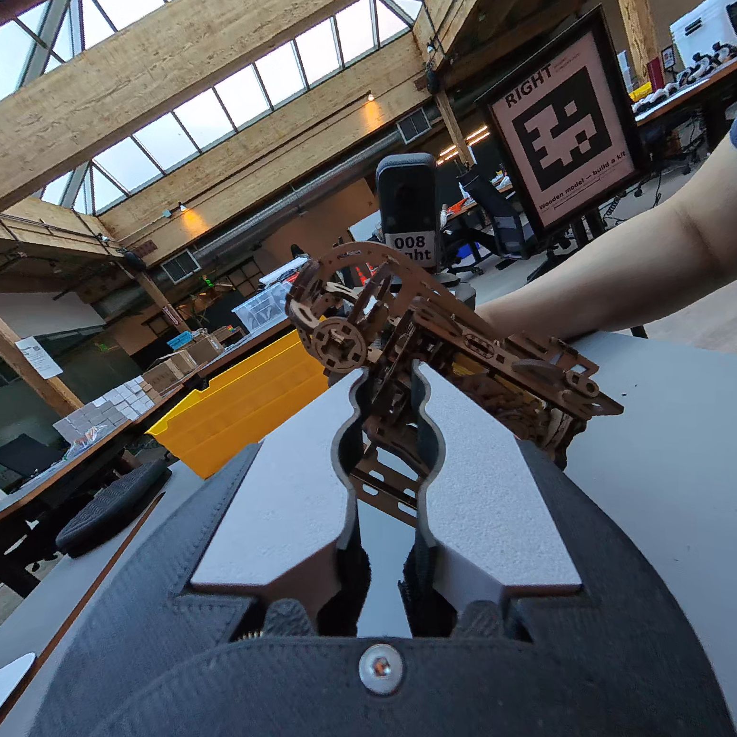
Which lies at a shorter distance from the camera: the point at 327,570 or the point at 89,8? Answer in JSON. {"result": "point at 327,570"}
Which lies at a shorter distance from the camera: the point at 591,166 or the point at 289,545? Answer in JSON. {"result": "point at 289,545"}
Which lies at a shorter distance from the camera: the point at 722,362 or the point at 414,391? Answer in JSON. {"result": "point at 414,391"}
